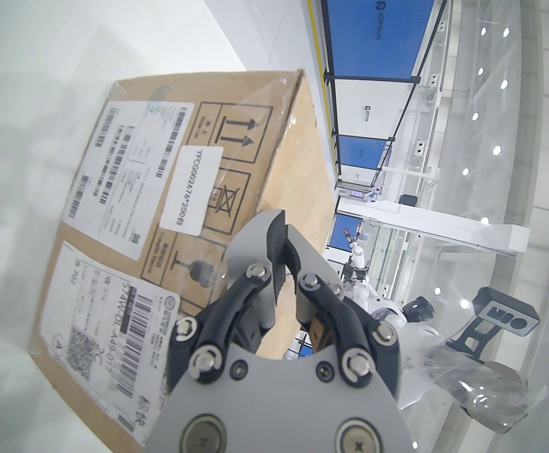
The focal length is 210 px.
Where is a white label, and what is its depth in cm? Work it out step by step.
Pixel: (136, 140)
Edge pixels: (99, 240), (149, 102)
Size in pixels = √((149 − 99)² + (240 − 102)²) = 147 px
Actual size ≈ 9.8 cm
Depth = focal length × actual size / size in pixels = 210 × 9.8 / 147 = 14.0 cm
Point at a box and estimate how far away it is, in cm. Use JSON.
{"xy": [183, 158], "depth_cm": 11.8}
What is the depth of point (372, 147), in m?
3.799
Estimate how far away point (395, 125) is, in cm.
305.3
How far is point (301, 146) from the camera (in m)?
0.134
